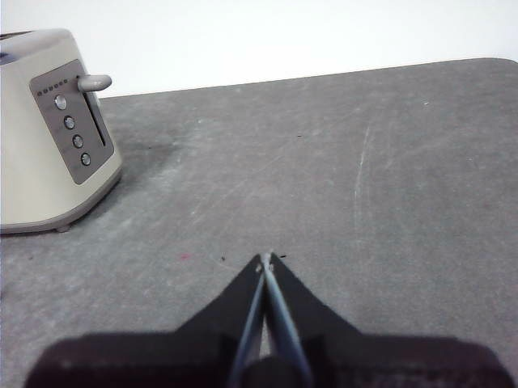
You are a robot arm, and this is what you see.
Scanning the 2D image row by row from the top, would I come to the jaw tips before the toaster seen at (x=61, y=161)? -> No
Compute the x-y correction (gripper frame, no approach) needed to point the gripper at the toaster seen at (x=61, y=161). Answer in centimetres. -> 19.9 centimeters left / 2.9 centimeters down
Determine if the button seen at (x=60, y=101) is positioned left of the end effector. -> Yes
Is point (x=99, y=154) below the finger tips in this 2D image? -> No
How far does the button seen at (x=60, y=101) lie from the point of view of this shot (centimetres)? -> 35.3 centimeters
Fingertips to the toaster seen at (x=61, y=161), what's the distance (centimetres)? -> 31.3 centimeters
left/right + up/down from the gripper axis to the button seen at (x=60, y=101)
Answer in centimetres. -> 19.8 centimeters left / 2.6 centimeters up
